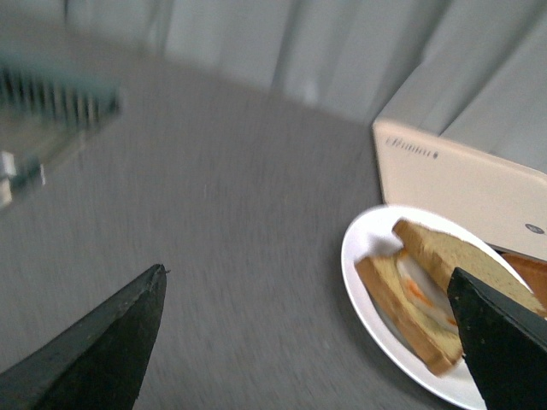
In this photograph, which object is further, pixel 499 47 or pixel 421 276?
pixel 499 47

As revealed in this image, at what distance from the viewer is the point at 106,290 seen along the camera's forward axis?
28.5 centimetres

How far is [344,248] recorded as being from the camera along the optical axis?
0.34 metres

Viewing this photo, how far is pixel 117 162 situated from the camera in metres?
0.40

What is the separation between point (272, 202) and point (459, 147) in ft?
1.48

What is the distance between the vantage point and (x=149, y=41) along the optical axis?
0.62 m

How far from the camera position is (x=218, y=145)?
0.48 meters

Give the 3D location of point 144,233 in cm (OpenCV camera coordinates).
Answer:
(-12.8, 2.3, 33.7)

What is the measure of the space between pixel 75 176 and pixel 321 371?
1.052 feet

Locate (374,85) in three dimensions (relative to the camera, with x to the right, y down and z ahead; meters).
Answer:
(0.179, -0.219, 0.599)

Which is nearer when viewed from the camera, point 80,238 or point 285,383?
point 285,383

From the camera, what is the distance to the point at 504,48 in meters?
0.54

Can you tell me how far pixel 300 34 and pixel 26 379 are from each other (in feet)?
1.99

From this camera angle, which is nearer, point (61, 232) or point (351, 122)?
point (61, 232)

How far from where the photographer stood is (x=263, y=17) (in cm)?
55.7

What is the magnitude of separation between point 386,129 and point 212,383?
1.791ft

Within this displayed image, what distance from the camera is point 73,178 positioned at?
368 mm
